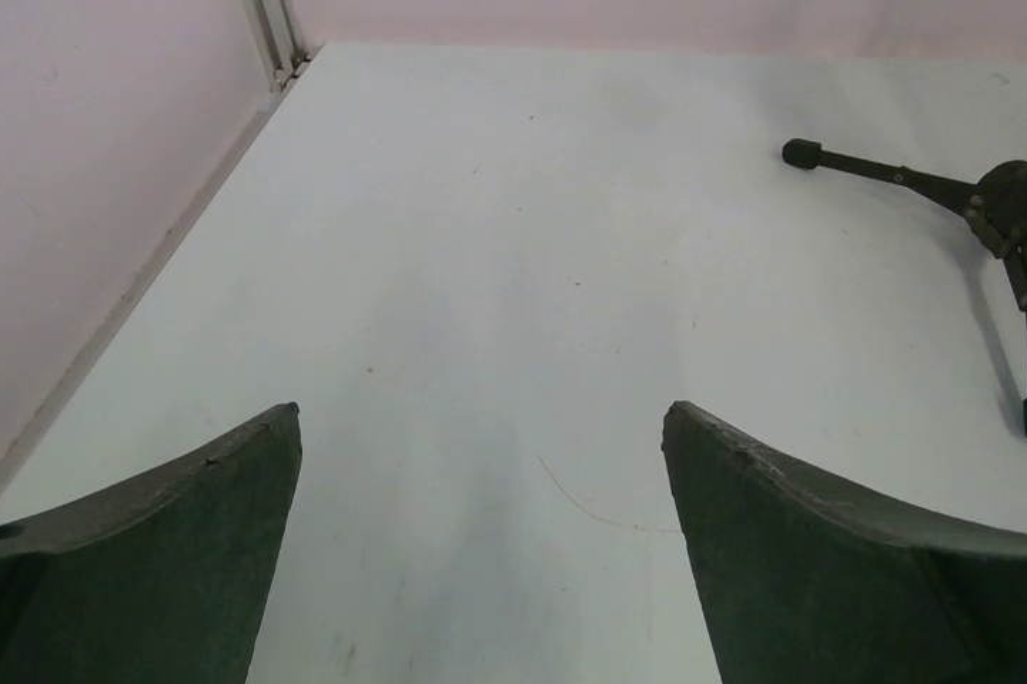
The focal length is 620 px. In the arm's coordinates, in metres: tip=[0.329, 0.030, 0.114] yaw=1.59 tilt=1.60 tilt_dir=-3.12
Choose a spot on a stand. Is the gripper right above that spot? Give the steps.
Stand: pixel (1024, 200)
Spot straight below the gripper: (504, 582)
Gap right in the picture ≈ 0.256 m
Gap up in the picture ≈ 0.161 m
Picture right, in the arm's axes = (cos(yaw), sin(yaw)) = (cos(1.59), sin(1.59)) = (-0.019, 1.000)
Picture up, in the arm's axes = (-sin(yaw), cos(yaw)) = (-1.000, -0.019)
Move = gap right × picture right + gap up × picture up = 0.256 × (-0.019, 1.000) + 0.161 × (-1.000, -0.019) = (-0.166, 0.253) m
Target = tip + move = (0.329, 0.030) + (-0.166, 0.253) = (0.163, 0.283) m
Distance to move = √((-0.166)² + 0.253²) = 0.303 m
Lined up (within 0.02 m)? 0.303 ≥ 0.02, so no
